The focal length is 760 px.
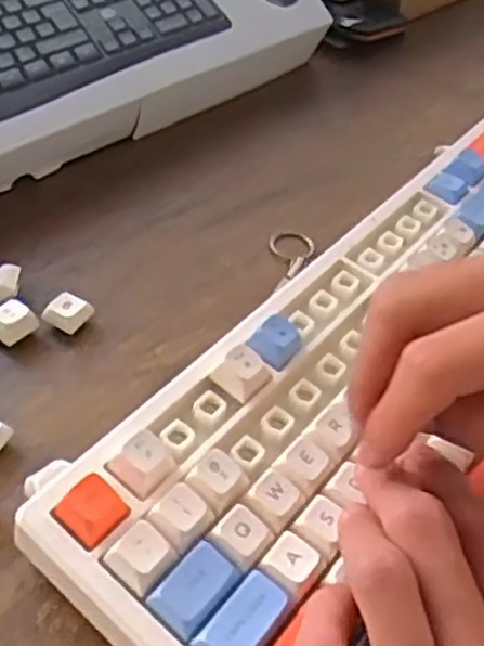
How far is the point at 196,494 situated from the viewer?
10.50 inches

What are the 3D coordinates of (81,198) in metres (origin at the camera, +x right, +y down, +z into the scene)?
(-0.092, -0.071, 0.427)

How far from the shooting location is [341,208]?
1.500 ft

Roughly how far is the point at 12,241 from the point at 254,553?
0.22 meters

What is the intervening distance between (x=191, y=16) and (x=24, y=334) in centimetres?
25.4

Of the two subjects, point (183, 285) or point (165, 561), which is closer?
point (165, 561)

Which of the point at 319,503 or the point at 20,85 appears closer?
the point at 319,503

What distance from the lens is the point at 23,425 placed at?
0.32 m

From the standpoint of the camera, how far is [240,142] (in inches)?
19.39

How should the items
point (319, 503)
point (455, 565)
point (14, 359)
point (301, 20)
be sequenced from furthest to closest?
1. point (301, 20)
2. point (14, 359)
3. point (319, 503)
4. point (455, 565)

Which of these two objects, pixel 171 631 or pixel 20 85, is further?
pixel 20 85

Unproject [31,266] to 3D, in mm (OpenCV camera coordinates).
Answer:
(-107, -29, 383)

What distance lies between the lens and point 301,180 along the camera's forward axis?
1.556ft

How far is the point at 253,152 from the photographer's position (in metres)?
0.48

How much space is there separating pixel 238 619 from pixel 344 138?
1.195ft

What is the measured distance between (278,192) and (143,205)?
8.5cm

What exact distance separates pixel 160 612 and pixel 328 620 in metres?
0.05

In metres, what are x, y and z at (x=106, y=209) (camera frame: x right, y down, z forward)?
(-0.077, -0.065, 0.425)

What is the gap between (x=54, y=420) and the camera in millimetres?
323

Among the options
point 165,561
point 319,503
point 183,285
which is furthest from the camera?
point 183,285

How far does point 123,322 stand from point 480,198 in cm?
20.2

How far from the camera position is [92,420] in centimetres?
32.5

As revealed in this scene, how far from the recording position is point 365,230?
15.32 inches
